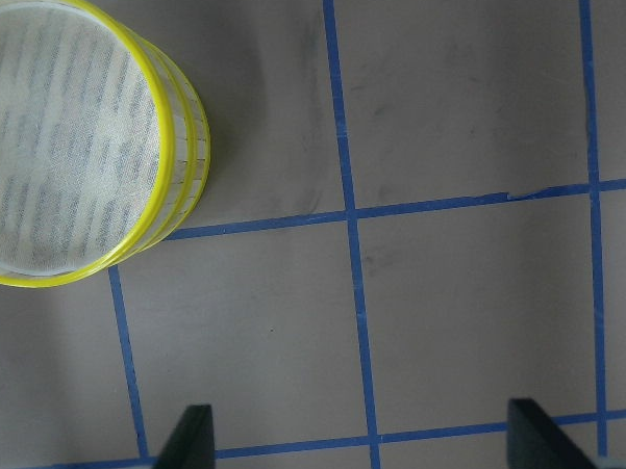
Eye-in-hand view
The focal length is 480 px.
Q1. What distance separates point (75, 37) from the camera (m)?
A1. 0.371 metres

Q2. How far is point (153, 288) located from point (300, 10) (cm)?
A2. 30.7 centimetres

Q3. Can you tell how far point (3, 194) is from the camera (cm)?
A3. 38.8 centimetres

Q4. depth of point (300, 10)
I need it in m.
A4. 0.449 metres

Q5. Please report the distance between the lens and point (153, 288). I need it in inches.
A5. 19.3 inches

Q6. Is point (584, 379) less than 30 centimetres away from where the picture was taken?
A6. no

